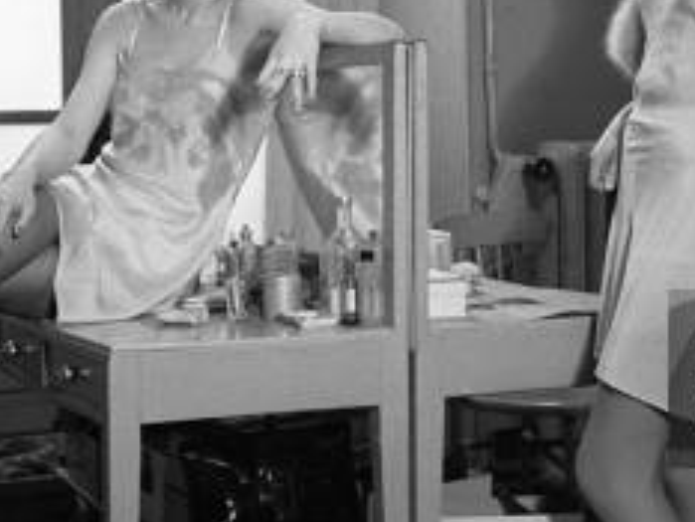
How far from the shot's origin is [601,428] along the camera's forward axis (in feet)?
8.63

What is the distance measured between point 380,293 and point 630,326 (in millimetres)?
415

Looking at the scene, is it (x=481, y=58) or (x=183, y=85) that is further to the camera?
(x=481, y=58)

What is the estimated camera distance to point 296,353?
2.66 m

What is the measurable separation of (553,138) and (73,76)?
1.34 m

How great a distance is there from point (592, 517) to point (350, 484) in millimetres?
397

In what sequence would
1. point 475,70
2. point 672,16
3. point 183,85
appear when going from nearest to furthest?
point 672,16, point 183,85, point 475,70

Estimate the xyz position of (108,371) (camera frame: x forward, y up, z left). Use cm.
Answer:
(255, -16, 34)

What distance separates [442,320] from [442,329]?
6 centimetres

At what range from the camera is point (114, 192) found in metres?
3.25

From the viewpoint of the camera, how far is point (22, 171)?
128 inches

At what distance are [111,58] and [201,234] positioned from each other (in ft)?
1.39

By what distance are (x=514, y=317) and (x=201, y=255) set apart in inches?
26.6

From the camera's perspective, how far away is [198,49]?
129 inches

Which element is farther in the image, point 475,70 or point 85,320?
point 475,70

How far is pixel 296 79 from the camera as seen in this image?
2928 mm

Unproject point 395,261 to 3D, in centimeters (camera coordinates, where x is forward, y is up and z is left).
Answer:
(270, 0, -7)

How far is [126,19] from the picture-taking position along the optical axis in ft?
11.2

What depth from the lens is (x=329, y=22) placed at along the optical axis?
3005 mm

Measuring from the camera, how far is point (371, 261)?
2.78 metres

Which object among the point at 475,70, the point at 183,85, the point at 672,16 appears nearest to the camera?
the point at 672,16

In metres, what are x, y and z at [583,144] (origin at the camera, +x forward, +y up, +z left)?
(4.70, 0.31, -0.64)

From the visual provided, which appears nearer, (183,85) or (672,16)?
(672,16)
